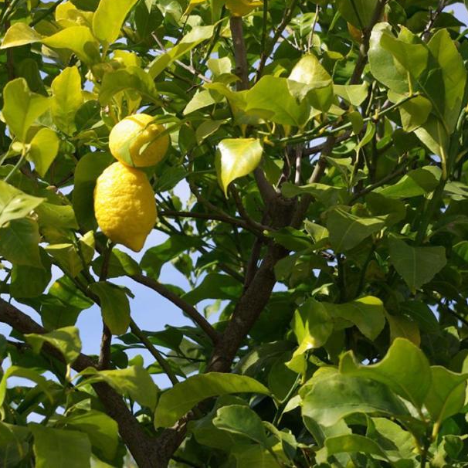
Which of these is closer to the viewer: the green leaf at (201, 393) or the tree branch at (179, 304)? the green leaf
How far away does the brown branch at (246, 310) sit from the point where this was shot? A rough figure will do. 1.5 m
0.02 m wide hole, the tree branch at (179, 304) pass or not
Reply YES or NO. YES
